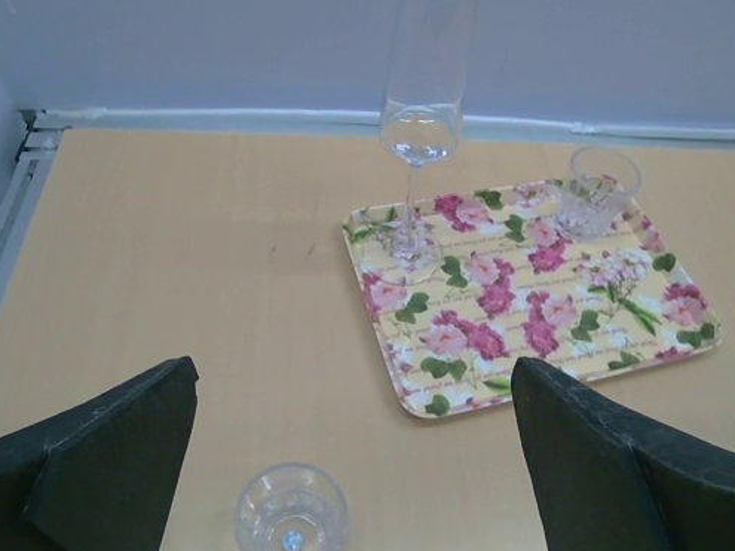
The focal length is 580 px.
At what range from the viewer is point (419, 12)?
0.346 metres

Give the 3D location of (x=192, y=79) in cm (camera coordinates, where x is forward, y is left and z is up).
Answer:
(62.0, 18.3, 20.5)

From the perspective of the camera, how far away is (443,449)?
1.390ft

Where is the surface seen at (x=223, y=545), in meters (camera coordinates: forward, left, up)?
(0.374, 0.095, -0.178)

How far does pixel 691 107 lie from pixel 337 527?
0.608 m

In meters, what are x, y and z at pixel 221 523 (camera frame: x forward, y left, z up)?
(0.382, 0.098, -0.167)

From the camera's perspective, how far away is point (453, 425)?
436 mm

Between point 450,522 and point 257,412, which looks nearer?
point 450,522

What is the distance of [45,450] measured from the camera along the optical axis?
0.086 m

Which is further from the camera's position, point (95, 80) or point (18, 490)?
point (95, 80)

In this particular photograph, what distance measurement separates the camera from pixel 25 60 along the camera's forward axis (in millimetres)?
594

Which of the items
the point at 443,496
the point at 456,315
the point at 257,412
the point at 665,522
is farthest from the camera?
the point at 456,315

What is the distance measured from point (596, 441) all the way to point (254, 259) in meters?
0.448

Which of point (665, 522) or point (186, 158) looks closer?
point (665, 522)

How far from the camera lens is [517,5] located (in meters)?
0.570

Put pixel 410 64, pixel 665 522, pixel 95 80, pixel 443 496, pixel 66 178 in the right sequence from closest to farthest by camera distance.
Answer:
pixel 665 522
pixel 410 64
pixel 443 496
pixel 66 178
pixel 95 80

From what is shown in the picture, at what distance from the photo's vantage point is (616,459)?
0.086 meters

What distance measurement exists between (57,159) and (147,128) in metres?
0.098

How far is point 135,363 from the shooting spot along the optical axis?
17.70 inches

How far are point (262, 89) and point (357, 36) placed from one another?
119mm

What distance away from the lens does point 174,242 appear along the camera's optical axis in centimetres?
52.4

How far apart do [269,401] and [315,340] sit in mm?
63

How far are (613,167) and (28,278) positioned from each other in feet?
1.731
